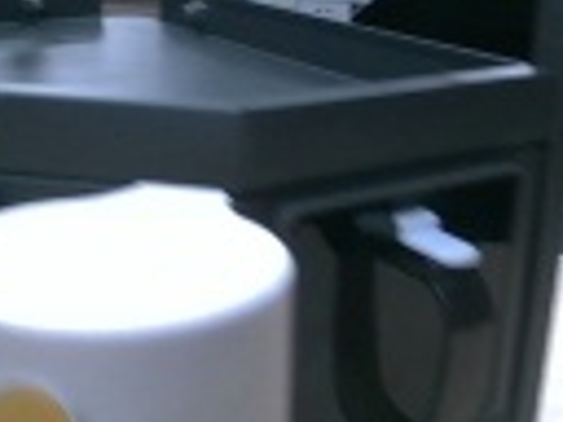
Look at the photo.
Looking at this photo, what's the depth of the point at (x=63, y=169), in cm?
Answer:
About 19.9 cm.
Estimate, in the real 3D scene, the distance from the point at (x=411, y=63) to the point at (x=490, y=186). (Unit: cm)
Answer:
About 8.9 cm.
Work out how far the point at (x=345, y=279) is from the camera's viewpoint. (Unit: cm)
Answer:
About 21.4 cm.
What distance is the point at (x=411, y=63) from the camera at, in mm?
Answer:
About 310 mm.
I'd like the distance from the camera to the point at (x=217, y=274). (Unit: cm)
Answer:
About 13.1 cm.
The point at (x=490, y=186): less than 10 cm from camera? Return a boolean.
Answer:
False
